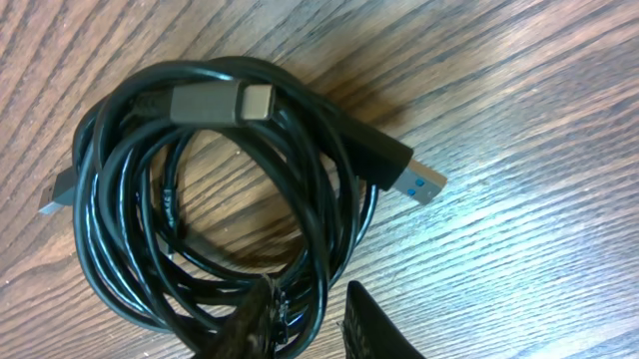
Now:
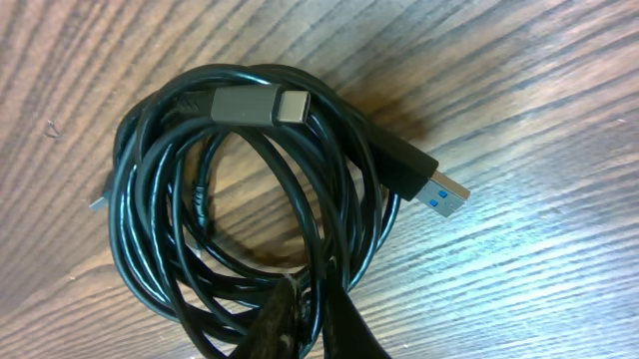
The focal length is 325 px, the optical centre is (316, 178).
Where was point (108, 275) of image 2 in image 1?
[45, 276]
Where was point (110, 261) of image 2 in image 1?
[45, 262]
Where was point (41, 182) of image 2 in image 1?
out of view
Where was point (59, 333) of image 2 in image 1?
out of view
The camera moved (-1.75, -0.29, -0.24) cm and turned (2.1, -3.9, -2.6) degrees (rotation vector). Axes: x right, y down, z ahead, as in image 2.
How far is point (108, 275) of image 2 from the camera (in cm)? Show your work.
Match in image 1: (45, 276)
Lens distortion: small
Without the rotation = (45, 276) rotated by (-2.1, 3.9, 2.6) degrees = (74, 272)
Parallax in x = 74 - 108 = -34 px
Pixels from centre = 74 - 316 = -242 px
Depth = (focal length · move right - pixels from centre · move ahead) / parallax = (325 · (-1.75) - (-242) · (-0.24)) / (-34) = (-568.75 - 58.08) / (-34) = -626.83 / (-34) = 18.4 cm
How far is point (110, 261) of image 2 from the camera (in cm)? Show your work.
Match in image 1: (45, 262)
Lens distortion: small
Without the rotation = (45, 262) rotated by (-2.1, 3.9, 2.6) degrees = (75, 259)
Parallax in x = 75 - 110 = -35 px
Pixels from centre = 75 - 316 = -241 px
Depth = (focal length · move right - pixels from centre · move ahead) / parallax = (325 · (-1.75) - (-241) · (-0.24)) / (-35) = (-568.75 - 57.84) / (-35) = -626.59 / (-35) = 17.9 cm
